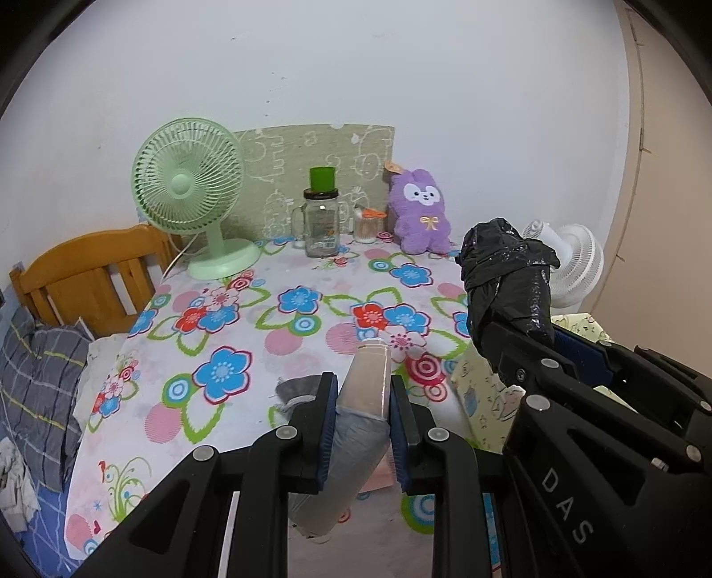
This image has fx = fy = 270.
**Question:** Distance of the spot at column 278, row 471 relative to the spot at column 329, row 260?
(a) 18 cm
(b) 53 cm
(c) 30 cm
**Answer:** (b) 53 cm

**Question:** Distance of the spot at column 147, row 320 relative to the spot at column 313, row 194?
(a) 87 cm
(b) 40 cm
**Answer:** (b) 40 cm

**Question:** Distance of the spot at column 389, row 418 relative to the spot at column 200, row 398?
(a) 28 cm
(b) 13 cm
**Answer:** (a) 28 cm

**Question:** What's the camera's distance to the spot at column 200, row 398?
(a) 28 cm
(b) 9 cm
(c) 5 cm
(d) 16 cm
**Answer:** (a) 28 cm

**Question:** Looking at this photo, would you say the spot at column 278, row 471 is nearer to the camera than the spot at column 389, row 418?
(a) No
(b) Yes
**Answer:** (b) Yes

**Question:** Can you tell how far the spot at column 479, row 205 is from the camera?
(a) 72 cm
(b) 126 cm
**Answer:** (a) 72 cm

